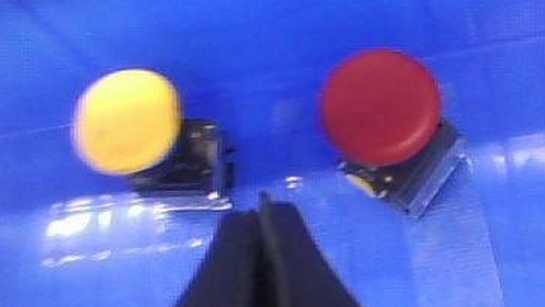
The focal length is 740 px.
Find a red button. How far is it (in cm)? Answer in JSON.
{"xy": [379, 109], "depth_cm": 22.1}
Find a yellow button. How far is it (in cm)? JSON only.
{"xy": [127, 115], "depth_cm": 24.6}
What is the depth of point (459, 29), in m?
0.27
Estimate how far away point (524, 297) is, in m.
0.25
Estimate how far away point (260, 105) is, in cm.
30.9
